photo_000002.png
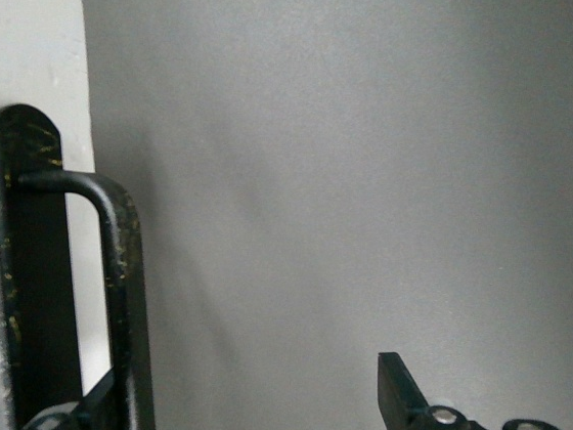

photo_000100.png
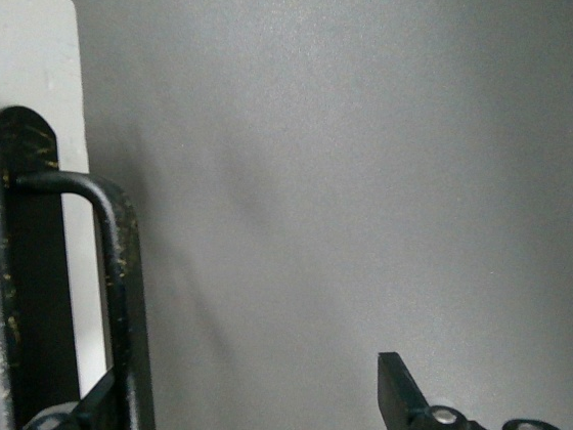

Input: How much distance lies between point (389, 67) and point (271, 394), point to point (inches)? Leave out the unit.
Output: 9.6
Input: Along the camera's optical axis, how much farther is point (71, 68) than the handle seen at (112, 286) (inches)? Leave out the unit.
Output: 1.6
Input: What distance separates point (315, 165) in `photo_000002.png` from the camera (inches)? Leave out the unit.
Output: 11.0
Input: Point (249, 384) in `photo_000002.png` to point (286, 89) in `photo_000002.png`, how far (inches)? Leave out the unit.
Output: 8.5
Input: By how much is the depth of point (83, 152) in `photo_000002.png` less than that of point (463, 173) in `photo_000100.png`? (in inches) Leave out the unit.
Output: 4.5
